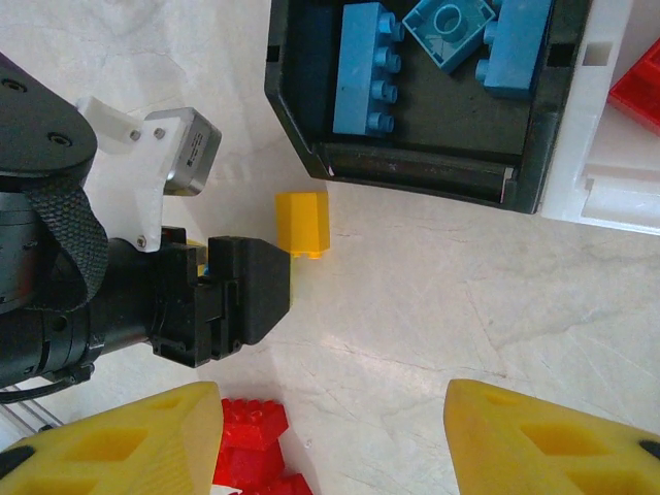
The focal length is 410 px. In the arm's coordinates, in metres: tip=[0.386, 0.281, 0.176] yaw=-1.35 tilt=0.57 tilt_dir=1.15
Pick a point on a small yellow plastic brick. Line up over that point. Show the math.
Small yellow plastic brick: at (301, 222)
Spot straight below the gripper: (456, 275)
Offset right in the picture ≈ -0.095 m
Offset up in the picture ≈ 0.029 m
Picture right, in the arm's axes = (cos(yaw), sin(yaw)) = (cos(-1.35), sin(-1.35)) = (0.219, -0.976)
Picture up, in the arm's axes = (-sin(yaw), cos(yaw)) = (0.976, 0.219)
Move = offset right × picture right + offset up × picture up = -0.095 × (0.219, -0.976) + 0.029 × (0.976, 0.219) = (0.007, 0.099) m
New position = tip + move = (0.386, 0.281) + (0.007, 0.099) = (0.393, 0.380) m
Length of the move = √(0.007² + 0.099²) = 0.099 m
Lined up before moving (within 0.02 m)? 0.099 ≥ 0.02, so no
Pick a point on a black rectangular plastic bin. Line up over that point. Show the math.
Black rectangular plastic bin: at (414, 170)
Spot straight below the gripper: (456, 275)
Offset right in the picture ≈ -0.015 m
Offset up in the picture ≈ 0.059 m
Picture right, in the arm's axes = (cos(yaw), sin(yaw)) = (cos(-1.35), sin(-1.35)) = (0.219, -0.976)
Picture up, in the arm's axes = (-sin(yaw), cos(yaw)) = (0.976, 0.219)
Move = offset right × picture right + offset up × picture up = -0.015 × (0.219, -0.976) + 0.059 × (0.976, 0.219) = (0.054, 0.028) m
New position = tip + move = (0.386, 0.281) + (0.054, 0.028) = (0.440, 0.309) m
Length of the move = √(0.054² + 0.028²) = 0.061 m
Lined up before moving (within 0.02 m)? 0.061 ≥ 0.02, so no
